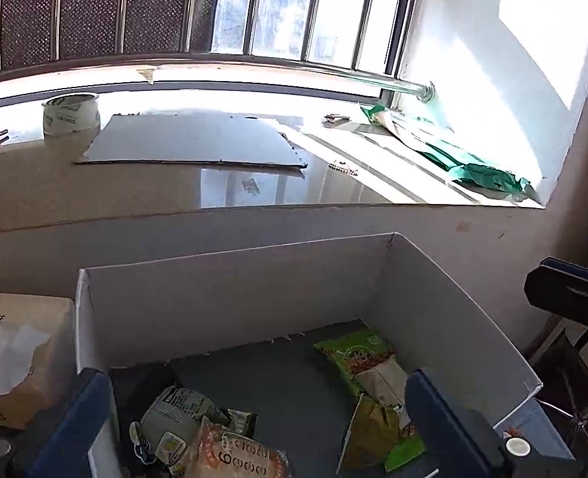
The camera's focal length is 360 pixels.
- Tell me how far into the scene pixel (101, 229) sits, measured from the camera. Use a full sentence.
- The distance between the camera and pixel (101, 229) comes out to 11.1 inches.
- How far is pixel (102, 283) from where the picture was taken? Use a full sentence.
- Pixel (102, 283) sits 9.0 inches from the camera.
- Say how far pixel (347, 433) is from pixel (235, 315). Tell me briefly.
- Straight-line distance, pixel (347, 433) to pixel (235, 315): 5.5 inches.
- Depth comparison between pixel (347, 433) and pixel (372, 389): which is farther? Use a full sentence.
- Of pixel (347, 433) and pixel (372, 389), the one with the larger depth is pixel (372, 389).
